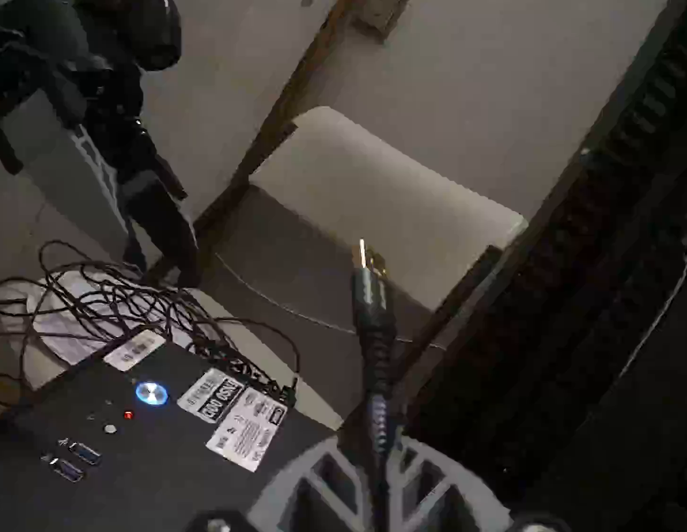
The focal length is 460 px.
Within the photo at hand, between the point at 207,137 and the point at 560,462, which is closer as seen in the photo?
the point at 560,462

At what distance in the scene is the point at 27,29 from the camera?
225 millimetres

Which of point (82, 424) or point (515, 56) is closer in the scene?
point (82, 424)

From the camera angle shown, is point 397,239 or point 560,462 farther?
point 397,239

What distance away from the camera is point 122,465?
8.05 inches

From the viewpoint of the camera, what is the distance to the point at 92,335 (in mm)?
584

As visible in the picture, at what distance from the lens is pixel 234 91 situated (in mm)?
936

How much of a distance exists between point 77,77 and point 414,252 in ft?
1.924

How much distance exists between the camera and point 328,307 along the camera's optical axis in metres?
1.146

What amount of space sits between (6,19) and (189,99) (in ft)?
2.469

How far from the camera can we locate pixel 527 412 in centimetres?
99.8

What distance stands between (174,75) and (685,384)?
0.990 meters

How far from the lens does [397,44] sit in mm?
1009

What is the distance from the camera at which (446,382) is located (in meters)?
1.045

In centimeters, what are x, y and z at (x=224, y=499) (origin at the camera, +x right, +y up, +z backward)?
(-6.0, -11.3, -21.4)

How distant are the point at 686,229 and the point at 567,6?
54.0 centimetres

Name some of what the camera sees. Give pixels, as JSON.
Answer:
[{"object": "cable", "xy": [375, 415]}]

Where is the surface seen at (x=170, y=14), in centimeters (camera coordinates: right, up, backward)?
(-9.9, 14.4, -26.0)
